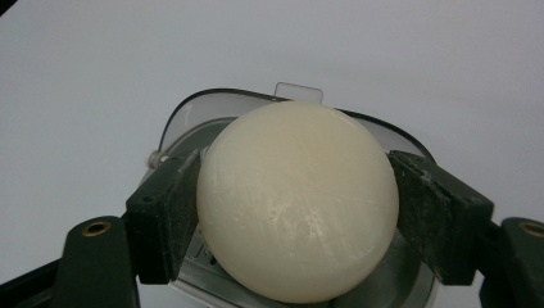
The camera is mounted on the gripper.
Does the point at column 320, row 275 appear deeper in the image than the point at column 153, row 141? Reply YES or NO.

NO

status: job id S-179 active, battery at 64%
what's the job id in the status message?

the job id is S-179.

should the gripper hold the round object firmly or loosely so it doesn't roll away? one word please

firmly

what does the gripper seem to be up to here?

gripping a pale ball

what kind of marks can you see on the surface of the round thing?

it has faint, light scuffs and scratches across its surface.

